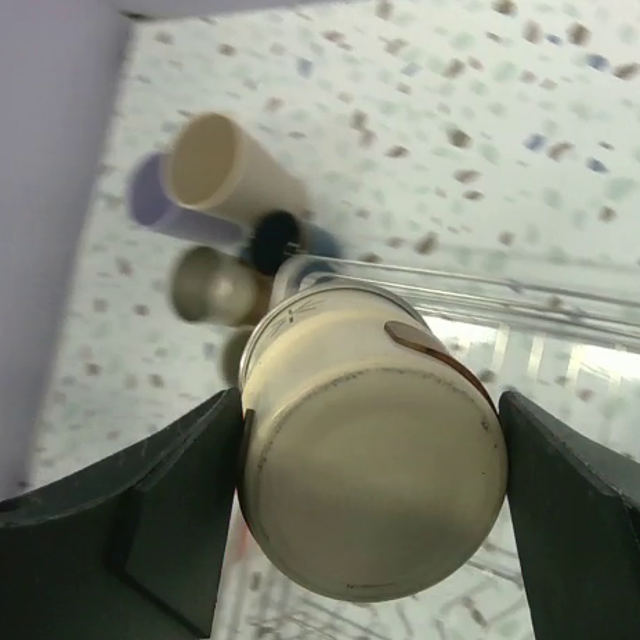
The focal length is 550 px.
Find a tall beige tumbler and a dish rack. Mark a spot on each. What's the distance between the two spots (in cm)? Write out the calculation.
Tall beige tumbler: pixel (232, 179), depth ≈ 44.5 cm
Dish rack: pixel (613, 365), depth ≈ 42.5 cm
Offset in the image plane ≈ 33.9 cm
Depth offset = 44.5 − 42.5 = 2.0 cm
Total distance = √(offset in the image plane² + depth offset²) = √(33.9² + 2.0²) = 34.0 cm
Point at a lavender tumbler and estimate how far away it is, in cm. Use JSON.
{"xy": [155, 213], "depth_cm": 55.4}
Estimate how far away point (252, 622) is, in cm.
53.8
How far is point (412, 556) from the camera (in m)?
0.132
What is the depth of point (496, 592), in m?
0.442
